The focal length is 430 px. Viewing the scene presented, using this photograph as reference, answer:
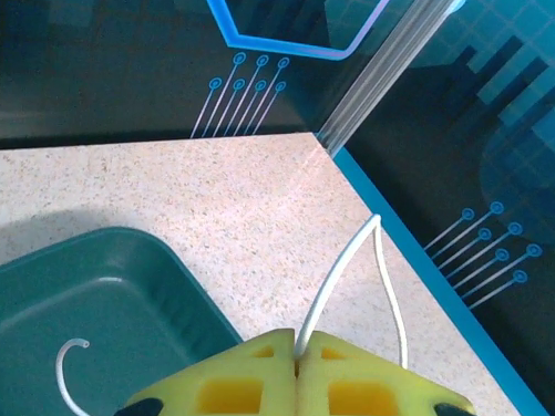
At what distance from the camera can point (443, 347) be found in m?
0.556

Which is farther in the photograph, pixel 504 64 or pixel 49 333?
pixel 504 64

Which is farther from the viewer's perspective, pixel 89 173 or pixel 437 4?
pixel 437 4

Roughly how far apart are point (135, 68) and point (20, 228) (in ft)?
0.634

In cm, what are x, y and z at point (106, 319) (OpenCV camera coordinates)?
(-14.7, 9.6, 37.7)

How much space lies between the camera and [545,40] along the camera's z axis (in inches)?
20.34

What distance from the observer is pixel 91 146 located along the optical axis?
0.490 metres

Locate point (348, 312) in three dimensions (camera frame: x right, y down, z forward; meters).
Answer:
(0.085, 0.125, 0.517)

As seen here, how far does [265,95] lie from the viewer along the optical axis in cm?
60.3

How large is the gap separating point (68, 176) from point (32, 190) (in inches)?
1.52

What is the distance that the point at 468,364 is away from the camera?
22.03 inches

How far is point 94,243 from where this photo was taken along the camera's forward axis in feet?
1.169

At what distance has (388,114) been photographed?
700 millimetres

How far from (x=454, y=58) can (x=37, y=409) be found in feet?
2.061

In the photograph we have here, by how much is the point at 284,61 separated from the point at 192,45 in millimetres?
143

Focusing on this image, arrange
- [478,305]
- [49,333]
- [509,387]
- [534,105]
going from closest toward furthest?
[49,333] → [534,105] → [509,387] → [478,305]

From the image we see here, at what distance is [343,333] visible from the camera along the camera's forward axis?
0.495m

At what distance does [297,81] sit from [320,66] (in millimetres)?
40

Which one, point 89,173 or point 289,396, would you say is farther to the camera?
point 89,173

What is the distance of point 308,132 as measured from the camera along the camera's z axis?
731mm

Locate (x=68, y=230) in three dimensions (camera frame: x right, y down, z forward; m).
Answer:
(-0.199, 0.021, 0.415)

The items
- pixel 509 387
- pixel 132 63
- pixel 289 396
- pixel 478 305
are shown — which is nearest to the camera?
pixel 289 396

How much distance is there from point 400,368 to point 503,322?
0.636 metres
